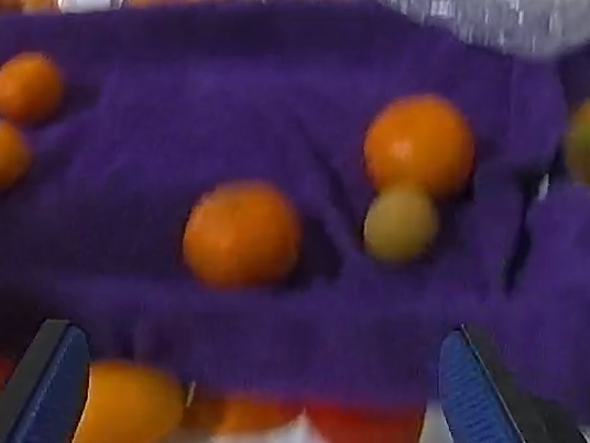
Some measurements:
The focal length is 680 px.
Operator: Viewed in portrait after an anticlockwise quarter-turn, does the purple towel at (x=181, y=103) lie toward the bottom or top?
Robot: bottom
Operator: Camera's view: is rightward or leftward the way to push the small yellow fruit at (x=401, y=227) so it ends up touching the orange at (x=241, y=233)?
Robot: leftward
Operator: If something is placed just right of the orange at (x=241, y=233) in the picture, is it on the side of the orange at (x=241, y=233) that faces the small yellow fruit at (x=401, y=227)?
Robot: yes
